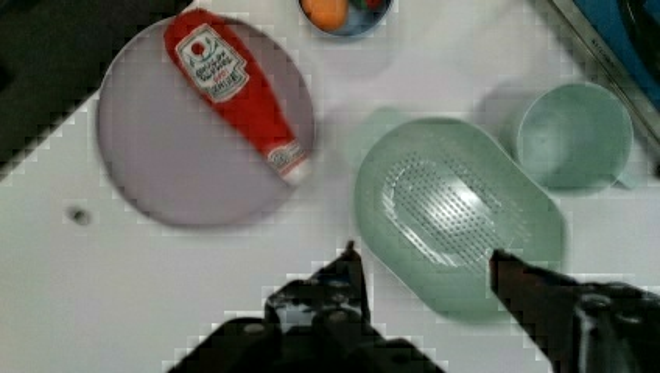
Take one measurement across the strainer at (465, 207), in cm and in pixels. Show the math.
Actual span ≈ 17.1 cm
Opposite edges: (397, 275), (511, 162)
Span in pixels = sqrt((511 - 397)^2 + (275 - 162)^2) = 161 px
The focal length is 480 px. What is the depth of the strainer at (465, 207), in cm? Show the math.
Distance = focal length * actual span / span in pixels = 480 * 17.1 / 161 = 51.0 cm
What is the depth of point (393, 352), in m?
0.087
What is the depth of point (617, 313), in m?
0.113
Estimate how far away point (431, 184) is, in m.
0.529
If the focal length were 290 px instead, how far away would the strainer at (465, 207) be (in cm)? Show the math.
Distance = focal length * actual span / span in pixels = 290 * 17.1 / 161 = 30.8 cm
